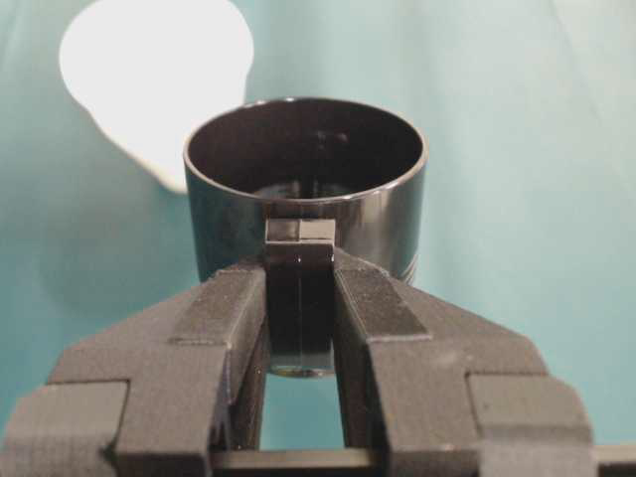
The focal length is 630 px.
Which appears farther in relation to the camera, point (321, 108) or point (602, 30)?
point (602, 30)

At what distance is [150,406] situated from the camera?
66mm

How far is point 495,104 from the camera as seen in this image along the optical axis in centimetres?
34.4

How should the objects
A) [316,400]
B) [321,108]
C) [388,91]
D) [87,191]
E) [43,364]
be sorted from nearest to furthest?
1. [43,364]
2. [321,108]
3. [316,400]
4. [87,191]
5. [388,91]

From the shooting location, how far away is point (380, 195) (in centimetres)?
15.3

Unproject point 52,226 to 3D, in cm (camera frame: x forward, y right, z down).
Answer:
(30.5, -12.3, -0.4)

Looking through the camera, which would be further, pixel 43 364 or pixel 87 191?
pixel 87 191

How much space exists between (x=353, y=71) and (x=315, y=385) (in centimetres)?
18.6

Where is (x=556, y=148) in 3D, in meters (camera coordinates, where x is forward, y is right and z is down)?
(0.327, 0.130, -0.044)

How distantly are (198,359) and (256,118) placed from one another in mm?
139

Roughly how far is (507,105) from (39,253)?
0.252m

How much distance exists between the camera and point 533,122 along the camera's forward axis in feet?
1.106

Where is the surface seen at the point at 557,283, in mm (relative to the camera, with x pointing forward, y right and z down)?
(285, 113, 22)

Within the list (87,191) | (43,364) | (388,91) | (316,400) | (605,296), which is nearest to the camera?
(43,364)

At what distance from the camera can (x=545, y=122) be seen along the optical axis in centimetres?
33.7

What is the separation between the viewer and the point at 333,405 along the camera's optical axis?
25.5 cm

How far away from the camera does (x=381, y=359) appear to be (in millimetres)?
73

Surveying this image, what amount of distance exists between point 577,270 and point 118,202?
22.0 centimetres

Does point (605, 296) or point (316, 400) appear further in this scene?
point (605, 296)

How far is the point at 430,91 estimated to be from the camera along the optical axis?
35.0 centimetres

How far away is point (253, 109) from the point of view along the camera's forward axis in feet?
0.661

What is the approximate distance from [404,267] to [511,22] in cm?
26.3
